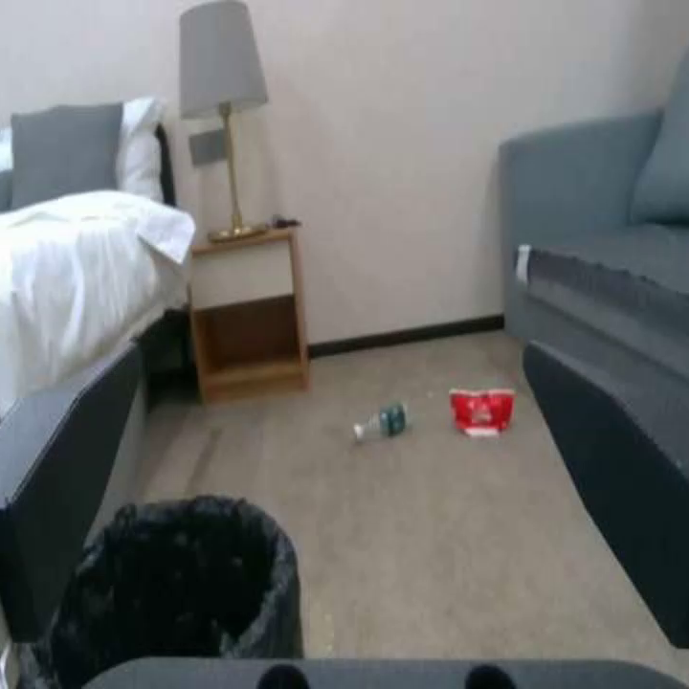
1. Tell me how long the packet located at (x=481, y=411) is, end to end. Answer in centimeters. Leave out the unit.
15.2
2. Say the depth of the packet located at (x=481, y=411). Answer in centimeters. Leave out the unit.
123.7
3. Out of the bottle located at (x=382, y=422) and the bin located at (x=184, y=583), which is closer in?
bin
